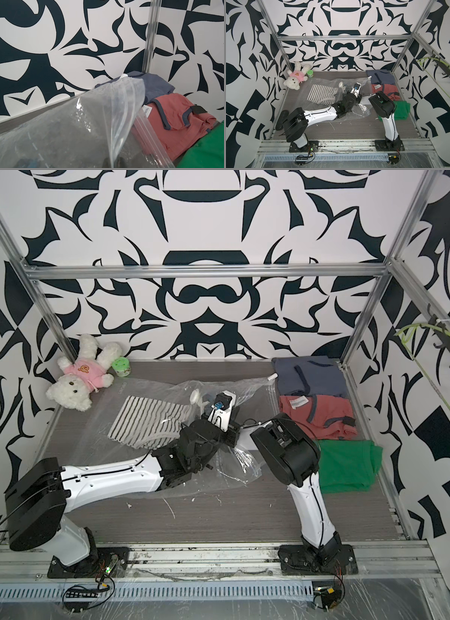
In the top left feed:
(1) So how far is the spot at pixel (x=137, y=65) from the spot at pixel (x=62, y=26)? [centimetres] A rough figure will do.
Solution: Approximately 45 cm
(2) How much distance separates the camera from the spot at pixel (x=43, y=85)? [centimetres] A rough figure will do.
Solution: Approximately 51 cm
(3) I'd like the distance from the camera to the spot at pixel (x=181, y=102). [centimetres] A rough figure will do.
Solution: Approximately 53 cm
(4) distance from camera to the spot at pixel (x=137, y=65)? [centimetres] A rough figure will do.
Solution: Approximately 78 cm
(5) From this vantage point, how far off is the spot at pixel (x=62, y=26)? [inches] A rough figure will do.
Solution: Approximately 19 in
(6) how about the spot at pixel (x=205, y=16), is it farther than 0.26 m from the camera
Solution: Yes
